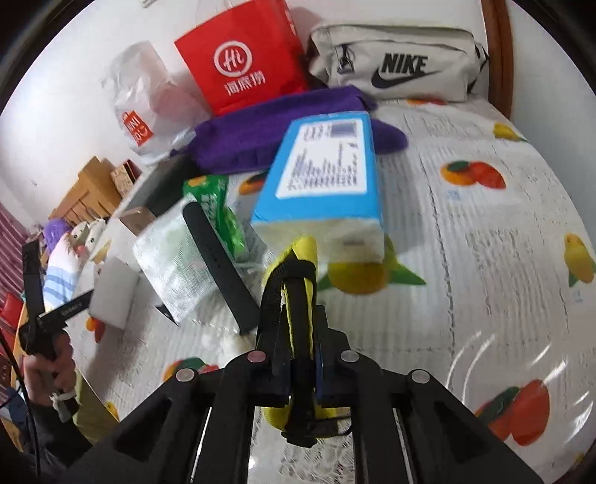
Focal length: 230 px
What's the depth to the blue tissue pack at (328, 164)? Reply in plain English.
Approximately 6.6 in.

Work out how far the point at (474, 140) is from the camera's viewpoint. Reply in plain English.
It's about 8.9 in away.

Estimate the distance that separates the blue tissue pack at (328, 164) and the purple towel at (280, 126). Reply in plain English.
Around 10.3 in, point to point.

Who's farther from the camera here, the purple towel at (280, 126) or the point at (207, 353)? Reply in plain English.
The purple towel at (280, 126) lies farther out.

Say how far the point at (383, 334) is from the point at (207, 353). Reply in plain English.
Around 5.5 in, point to point.

